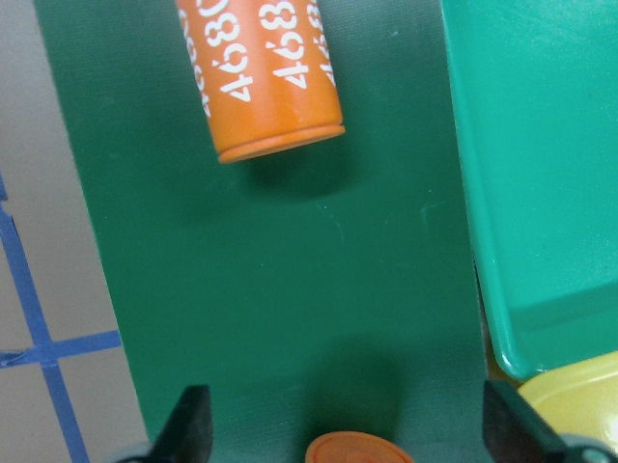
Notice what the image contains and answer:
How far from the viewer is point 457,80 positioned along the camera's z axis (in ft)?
0.781

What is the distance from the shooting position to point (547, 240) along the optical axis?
0.849 feet

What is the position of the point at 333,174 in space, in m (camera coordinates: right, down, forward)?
(0.009, -0.023, 0.176)

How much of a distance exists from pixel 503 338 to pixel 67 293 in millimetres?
241

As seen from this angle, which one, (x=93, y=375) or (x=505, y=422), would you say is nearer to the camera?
(x=505, y=422)

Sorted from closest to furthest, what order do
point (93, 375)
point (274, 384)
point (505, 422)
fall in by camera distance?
point (505, 422), point (274, 384), point (93, 375)

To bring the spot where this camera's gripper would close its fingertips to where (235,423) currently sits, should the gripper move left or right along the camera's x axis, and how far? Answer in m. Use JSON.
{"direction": "left", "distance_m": 0.044}

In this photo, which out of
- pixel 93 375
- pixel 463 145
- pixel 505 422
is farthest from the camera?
pixel 93 375

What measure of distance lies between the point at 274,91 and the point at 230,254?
6.9cm

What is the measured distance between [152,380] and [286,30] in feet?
0.469

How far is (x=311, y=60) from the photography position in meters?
0.144

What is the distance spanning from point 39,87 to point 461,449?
27.1cm

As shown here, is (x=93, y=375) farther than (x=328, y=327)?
Yes

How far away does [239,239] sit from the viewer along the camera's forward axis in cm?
17.8

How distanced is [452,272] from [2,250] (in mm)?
233

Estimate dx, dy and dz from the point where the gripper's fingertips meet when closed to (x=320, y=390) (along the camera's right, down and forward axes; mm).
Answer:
(-8, 9, 29)

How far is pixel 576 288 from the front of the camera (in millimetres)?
264

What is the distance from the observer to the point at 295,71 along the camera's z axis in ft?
0.463

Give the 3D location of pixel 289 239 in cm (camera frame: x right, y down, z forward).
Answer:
(-0.9, 0.3, 17.9)

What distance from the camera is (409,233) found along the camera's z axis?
0.596ft

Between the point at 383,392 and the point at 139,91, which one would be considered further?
the point at 383,392

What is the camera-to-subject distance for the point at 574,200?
256mm

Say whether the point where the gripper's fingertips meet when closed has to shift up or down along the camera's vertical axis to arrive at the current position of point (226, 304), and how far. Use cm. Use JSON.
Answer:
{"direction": "up", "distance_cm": 2.8}

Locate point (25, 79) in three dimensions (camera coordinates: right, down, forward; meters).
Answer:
(-0.148, -0.079, 0.231)

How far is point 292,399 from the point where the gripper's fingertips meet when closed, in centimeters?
3.7

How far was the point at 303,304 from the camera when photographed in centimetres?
18.3

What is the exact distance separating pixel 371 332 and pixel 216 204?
0.082 meters
